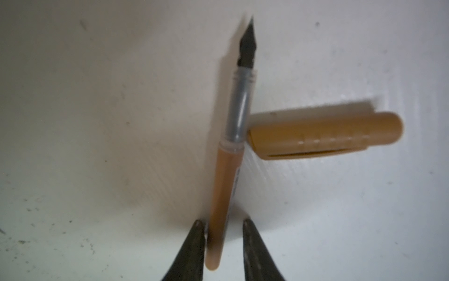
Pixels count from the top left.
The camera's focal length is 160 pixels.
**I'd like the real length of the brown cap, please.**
Estimated 5.8 centimeters.

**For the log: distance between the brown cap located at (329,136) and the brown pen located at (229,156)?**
Best guess: 4.1 centimeters.

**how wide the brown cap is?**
Something like 1.6 centimeters.

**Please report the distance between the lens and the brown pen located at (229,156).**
It's roughly 7.0 centimeters from the lens.

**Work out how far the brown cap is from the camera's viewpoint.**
It's about 6.3 centimeters away.

